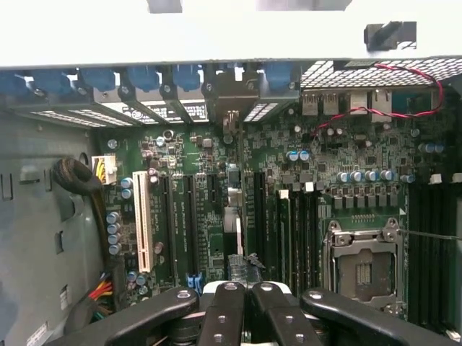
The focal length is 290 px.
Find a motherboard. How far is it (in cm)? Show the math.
Location: (294, 194)
Endpoints: (106, 204), (412, 206)
Apparent size = √((412 - 106)² + (206 - 204)²) = 306 px
Physical size ≈ 27.7 cm
Depth = focal length × physical size / apparent size = 290 × 27.7 / 306 = 26.3 cm
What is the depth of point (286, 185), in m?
0.26
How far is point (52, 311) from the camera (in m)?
0.18
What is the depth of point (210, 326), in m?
0.08
